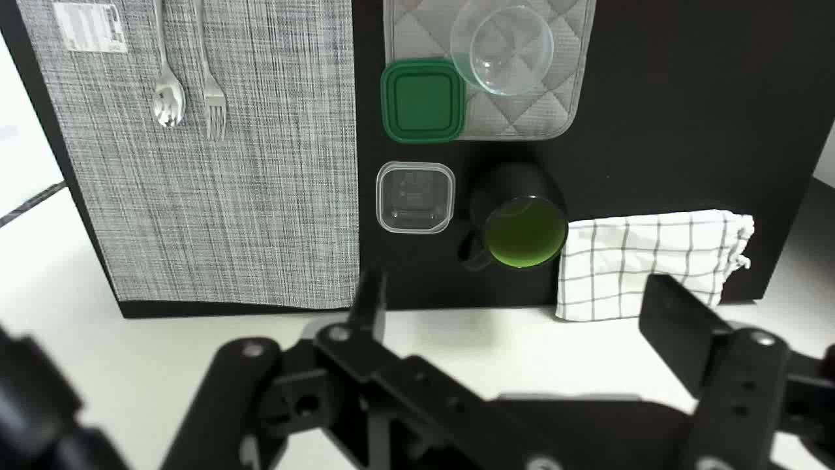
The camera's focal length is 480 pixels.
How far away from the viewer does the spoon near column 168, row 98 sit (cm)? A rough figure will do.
52 cm

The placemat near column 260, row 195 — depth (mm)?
584 mm

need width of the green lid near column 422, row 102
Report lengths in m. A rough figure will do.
0.09 m

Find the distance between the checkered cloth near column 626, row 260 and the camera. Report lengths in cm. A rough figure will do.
62 cm

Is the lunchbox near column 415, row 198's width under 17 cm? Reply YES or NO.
YES

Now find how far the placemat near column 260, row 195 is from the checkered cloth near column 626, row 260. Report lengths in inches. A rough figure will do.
19 in

